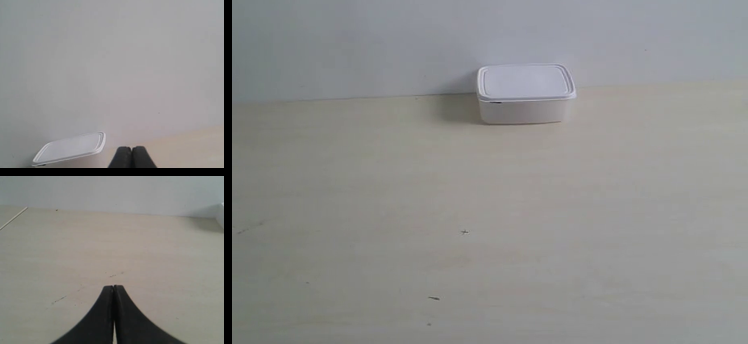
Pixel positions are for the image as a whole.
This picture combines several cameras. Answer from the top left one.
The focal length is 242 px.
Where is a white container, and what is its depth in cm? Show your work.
Pixel: (70, 163)
Edges: (32, 166), (102, 151)
Size in the image = sqrt((102 - 32)**2 + (166 - 151)**2) = 72 px
Actual size ~ 18.6 cm
Distance from the camera = focal length * actual size / size in the image = 242 * 18.6 / 72 = 62.5 cm
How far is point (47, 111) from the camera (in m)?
0.72
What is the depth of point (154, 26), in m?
0.65
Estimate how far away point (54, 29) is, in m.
0.64
